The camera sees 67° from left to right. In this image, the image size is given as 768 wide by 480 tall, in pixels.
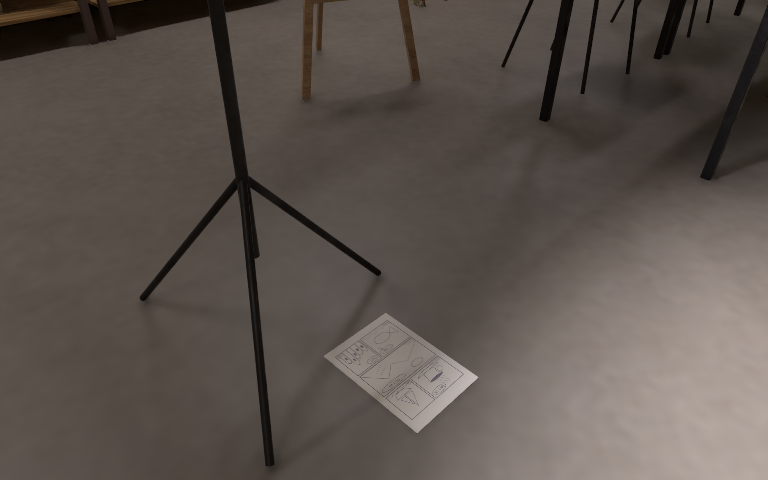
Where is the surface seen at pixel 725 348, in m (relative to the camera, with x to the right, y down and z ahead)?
(0.831, 0.264, 1.401)

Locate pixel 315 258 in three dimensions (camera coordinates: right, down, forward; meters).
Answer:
(-0.197, 0.053, 1.659)

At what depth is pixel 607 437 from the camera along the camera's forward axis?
119.4 centimetres

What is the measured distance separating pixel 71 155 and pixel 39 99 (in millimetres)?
622

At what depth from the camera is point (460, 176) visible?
2.049 metres

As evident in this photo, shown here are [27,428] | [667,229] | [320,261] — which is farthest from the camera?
[667,229]

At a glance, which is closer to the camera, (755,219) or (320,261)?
(320,261)

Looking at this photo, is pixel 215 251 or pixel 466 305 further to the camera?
pixel 215 251

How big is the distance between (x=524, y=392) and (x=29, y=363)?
3.721 feet

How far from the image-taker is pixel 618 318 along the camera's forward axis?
1479 millimetres

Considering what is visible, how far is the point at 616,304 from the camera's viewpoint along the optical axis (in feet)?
4.992

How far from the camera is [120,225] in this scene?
1.775 metres

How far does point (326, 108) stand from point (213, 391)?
60.38 inches

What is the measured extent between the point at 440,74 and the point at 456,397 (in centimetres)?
197.3

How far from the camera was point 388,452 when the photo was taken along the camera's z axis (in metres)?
1.158

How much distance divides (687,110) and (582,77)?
0.525 m

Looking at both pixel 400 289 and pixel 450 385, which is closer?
pixel 450 385

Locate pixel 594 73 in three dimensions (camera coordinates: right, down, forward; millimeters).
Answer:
(1060, -838, 2898)

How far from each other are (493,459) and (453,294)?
0.492 metres

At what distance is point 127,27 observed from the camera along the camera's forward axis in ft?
11.121

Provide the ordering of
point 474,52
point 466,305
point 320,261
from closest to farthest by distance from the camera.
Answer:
point 466,305 → point 320,261 → point 474,52

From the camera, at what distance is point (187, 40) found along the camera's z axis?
321.5 centimetres

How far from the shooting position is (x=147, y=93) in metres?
2.605
